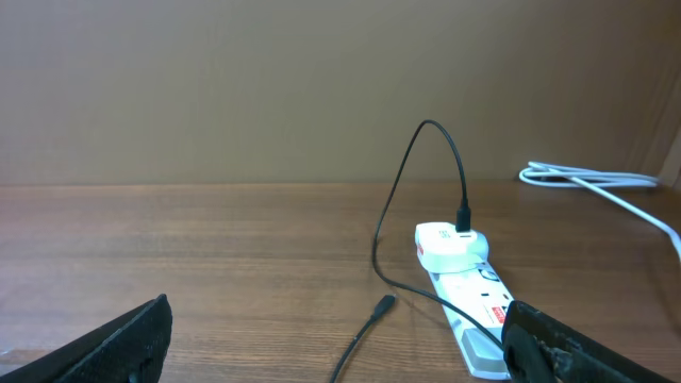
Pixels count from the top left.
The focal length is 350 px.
How far does the camera sit from the socket at (474, 290)?
1: 28 inches 2: 6 inches 3: 13 inches
=> 3
Looking at the image, is the socket at (474, 290) situated on the gripper's left or right?
1: left 2: right
=> 2
